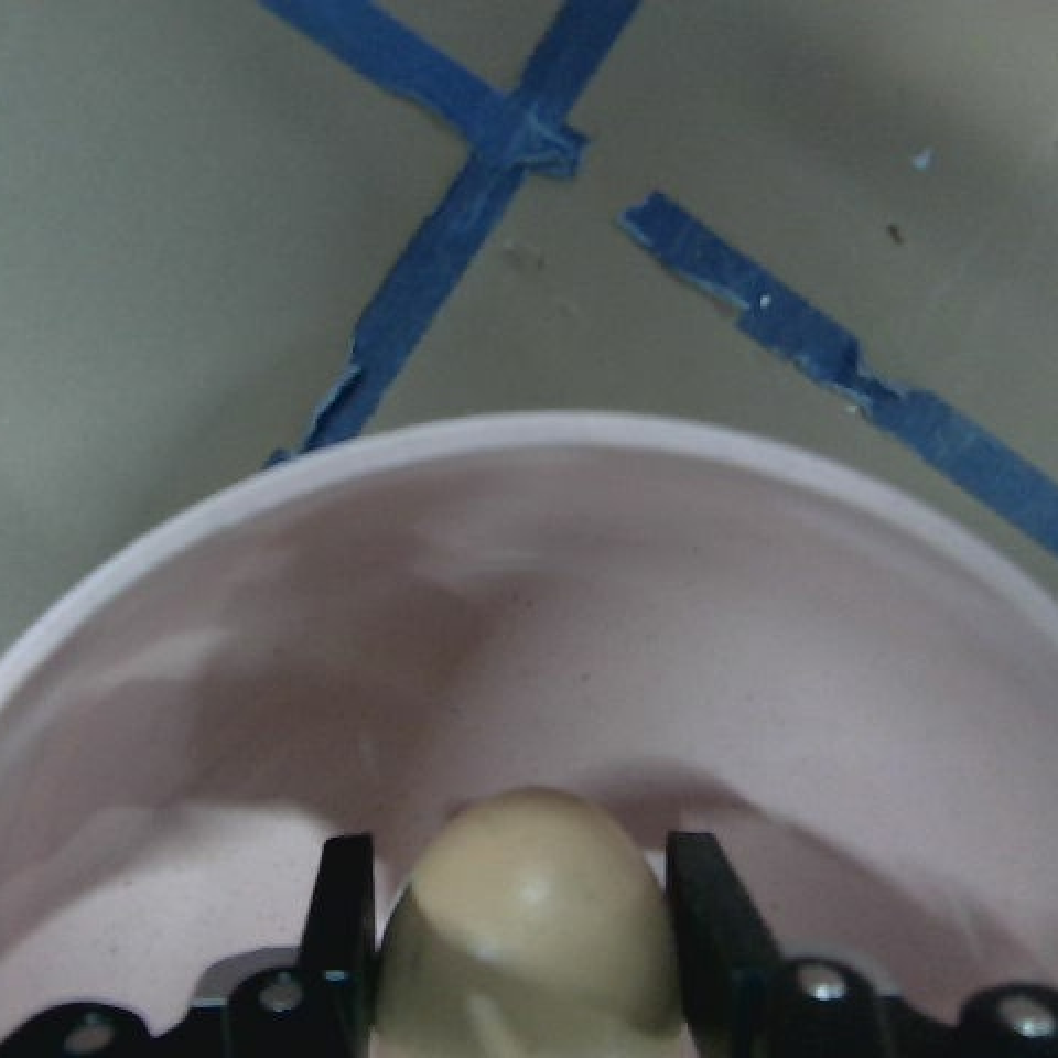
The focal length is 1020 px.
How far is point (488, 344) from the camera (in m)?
0.165
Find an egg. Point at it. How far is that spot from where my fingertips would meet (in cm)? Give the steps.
Where the fingertips would meet: pixel (517, 898), depth ≈ 16.0 cm
Egg: pixel (527, 937), depth ≈ 13.3 cm
Forward = object depth − fingertip depth = 13.3 − 16.0 = -2.7 cm
Right of the fingertips ≈ -0.1 cm
Down from the fingertips ≈ -0.5 cm
Distance = √(forward² + right² + down²) = √((-2.7)² + (-0.1)² + (-0.5)²) = 2.7 cm
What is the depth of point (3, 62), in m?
0.156
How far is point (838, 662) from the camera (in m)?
0.160
